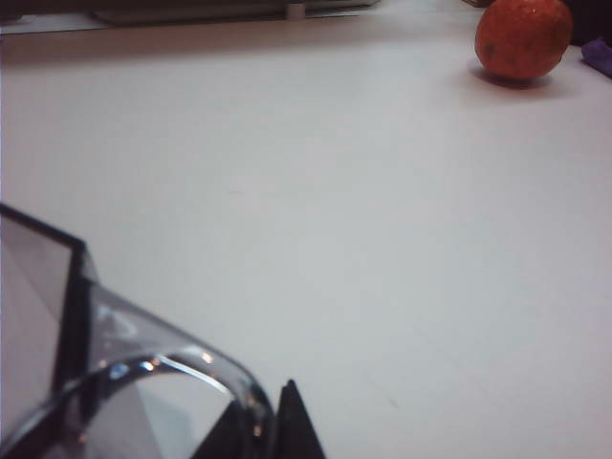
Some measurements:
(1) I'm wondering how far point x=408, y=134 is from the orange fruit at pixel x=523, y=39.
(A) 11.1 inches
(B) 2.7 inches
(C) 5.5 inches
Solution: (C)
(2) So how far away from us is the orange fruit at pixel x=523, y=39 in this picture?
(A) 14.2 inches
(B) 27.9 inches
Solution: (A)
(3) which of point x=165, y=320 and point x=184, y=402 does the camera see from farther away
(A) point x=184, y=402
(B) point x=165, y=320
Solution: (B)
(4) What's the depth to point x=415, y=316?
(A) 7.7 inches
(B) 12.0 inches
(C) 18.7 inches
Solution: (A)
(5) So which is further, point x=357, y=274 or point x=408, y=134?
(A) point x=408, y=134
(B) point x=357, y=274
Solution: (A)
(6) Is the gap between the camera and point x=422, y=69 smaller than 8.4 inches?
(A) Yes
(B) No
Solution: (B)
